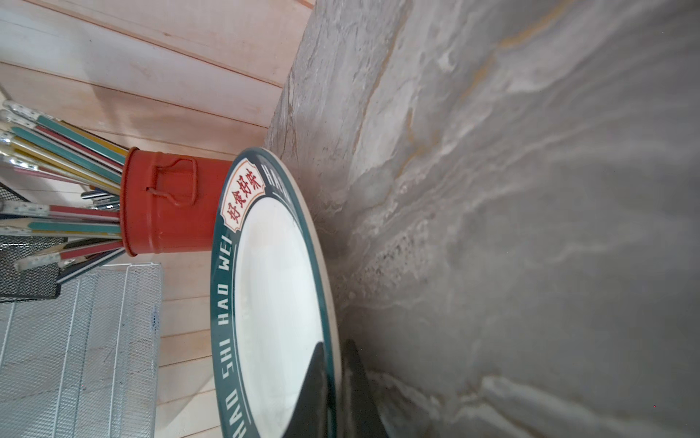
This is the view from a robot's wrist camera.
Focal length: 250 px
1. The red tin near x=170, y=205 is further than the spot at x=436, y=159 by how much? No need to be exact.
Approximately 5 in.
2. The white green-rimmed plate near x=273, y=288 is further than the spot at x=289, y=244 by how much? No need to be exact.
Approximately 1 in.
3. The spot at x=428, y=179 is further than the spot at x=556, y=283 by how much? No need to be exact.
Approximately 1 in.
4. The spot at x=63, y=170 is further than the spot at x=590, y=375 by how much? No need to be exact.
Approximately 5 in.
